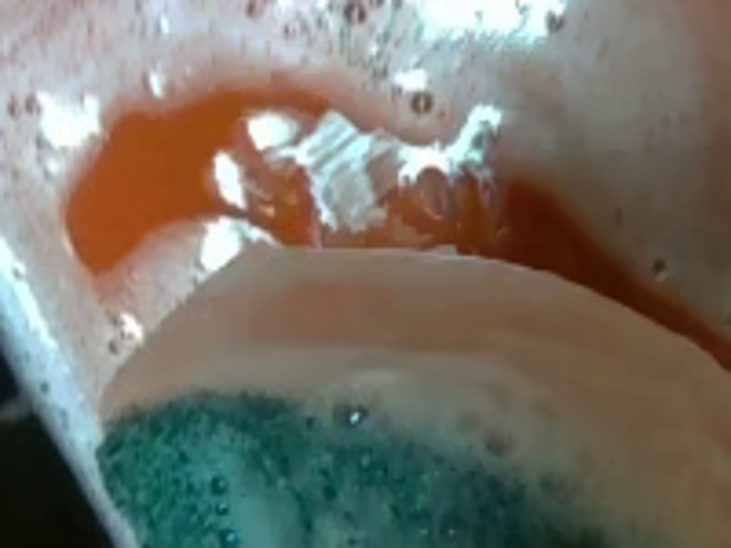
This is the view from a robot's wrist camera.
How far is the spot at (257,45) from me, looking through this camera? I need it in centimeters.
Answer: 17.5 centimeters
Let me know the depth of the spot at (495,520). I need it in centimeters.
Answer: 7.6 centimeters
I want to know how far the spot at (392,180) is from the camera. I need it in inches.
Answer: 6.9 inches
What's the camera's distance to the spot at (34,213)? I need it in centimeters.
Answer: 18.8 centimeters
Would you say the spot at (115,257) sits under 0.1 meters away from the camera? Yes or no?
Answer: No
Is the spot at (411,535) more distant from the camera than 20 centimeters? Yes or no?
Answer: No
